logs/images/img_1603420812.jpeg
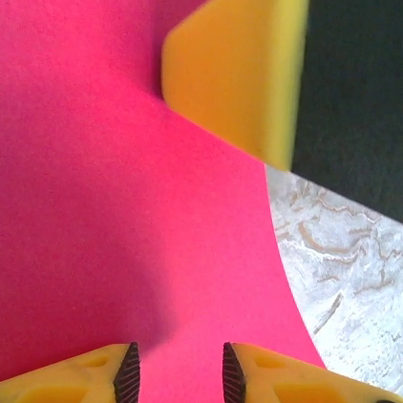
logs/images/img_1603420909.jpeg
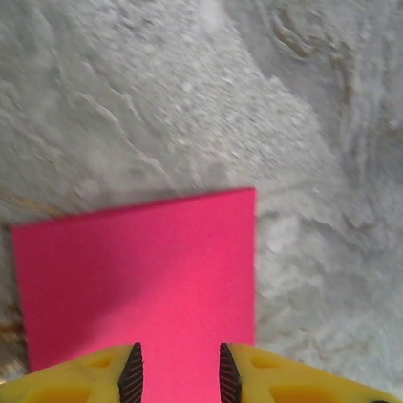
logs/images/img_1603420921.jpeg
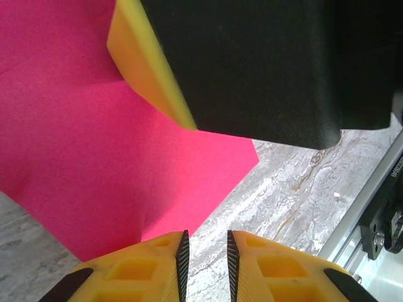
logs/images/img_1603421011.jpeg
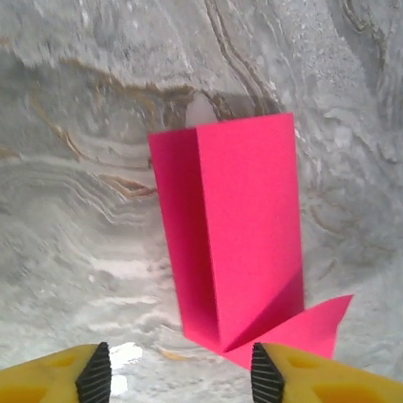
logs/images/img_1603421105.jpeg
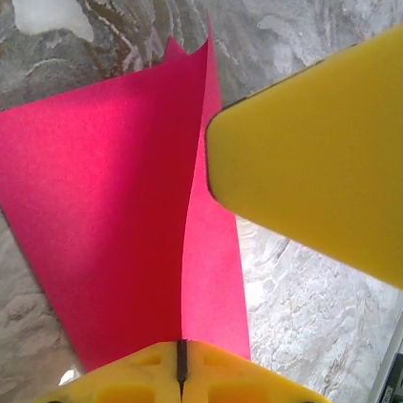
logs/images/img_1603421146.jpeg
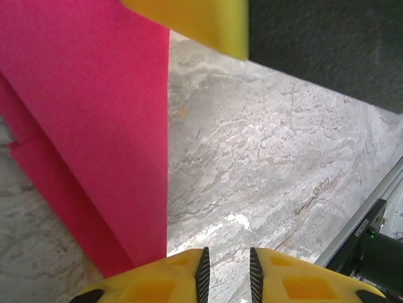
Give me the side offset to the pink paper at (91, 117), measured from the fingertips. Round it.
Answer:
Roughly 3 centimetres left for the pink paper at (91, 117).
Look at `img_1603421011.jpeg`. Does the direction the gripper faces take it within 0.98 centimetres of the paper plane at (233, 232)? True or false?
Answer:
False.
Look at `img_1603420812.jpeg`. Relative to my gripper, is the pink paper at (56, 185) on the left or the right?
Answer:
Left, judging by the image.
